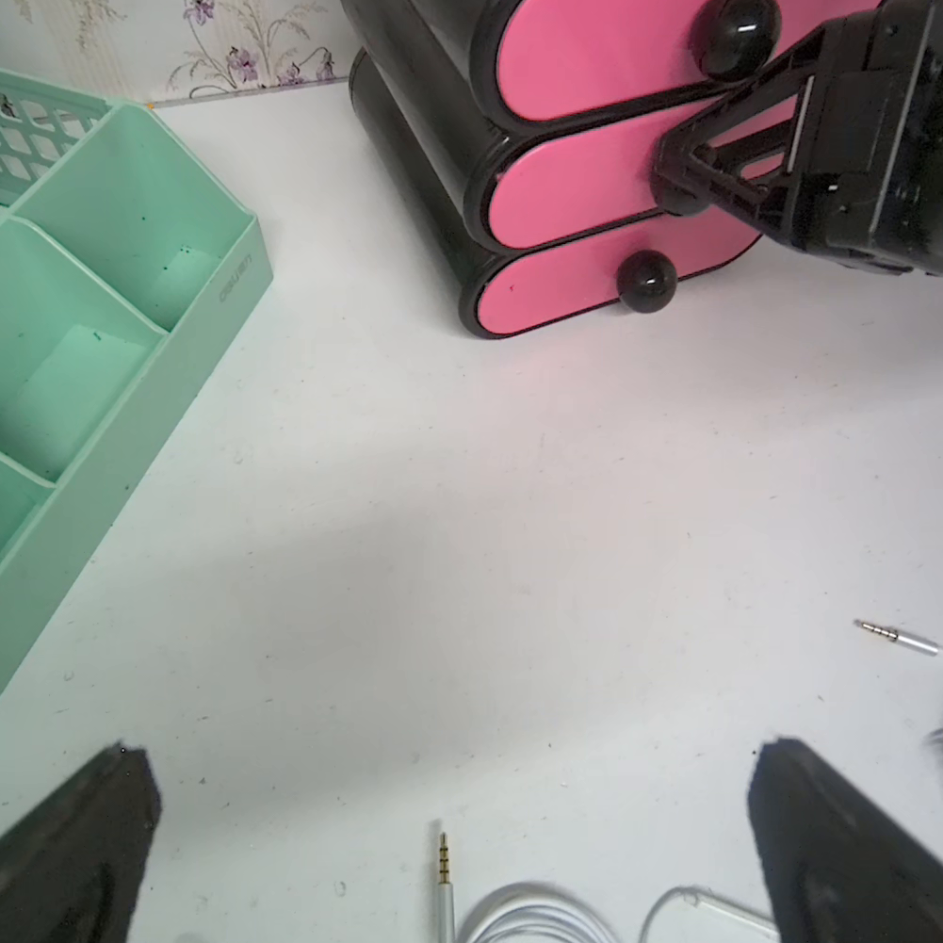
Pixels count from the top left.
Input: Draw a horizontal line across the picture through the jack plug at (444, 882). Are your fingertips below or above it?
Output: above
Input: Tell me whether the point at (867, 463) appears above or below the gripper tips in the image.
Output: above
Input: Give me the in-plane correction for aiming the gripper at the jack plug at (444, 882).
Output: 0.4 cm left / 15.0 cm down
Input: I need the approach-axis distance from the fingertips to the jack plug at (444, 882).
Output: 6.7 cm
